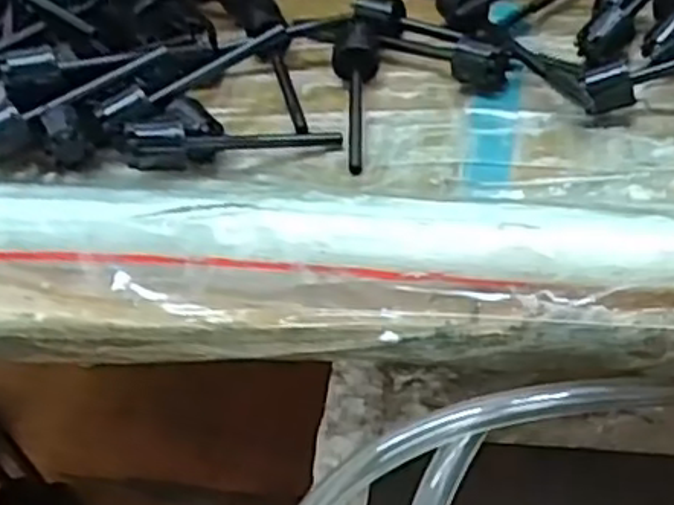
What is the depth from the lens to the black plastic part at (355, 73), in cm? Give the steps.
Edge pixels: (355, 21), (355, 175)
True size across the view ≈ 4.9 cm
Apparent size = 175 − 21 = 154 px
Focal length ≈ 900 px
Distance = focal length × true size / apparent size = 900 × 4.9 / 154 = 28.6 cm
